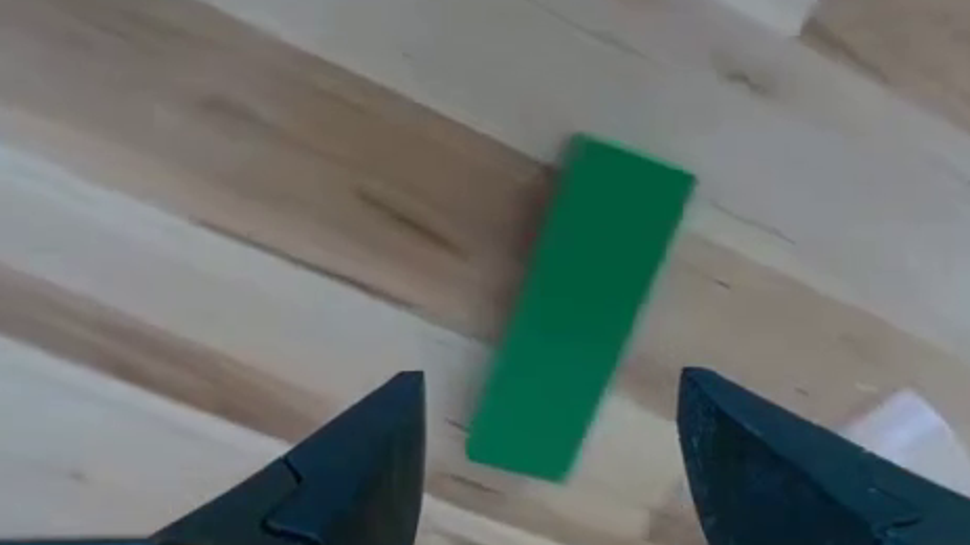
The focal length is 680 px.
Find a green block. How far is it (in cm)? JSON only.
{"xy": [577, 307], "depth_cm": 14.8}
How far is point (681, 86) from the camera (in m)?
0.145
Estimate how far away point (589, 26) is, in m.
0.141
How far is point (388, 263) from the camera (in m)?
0.156
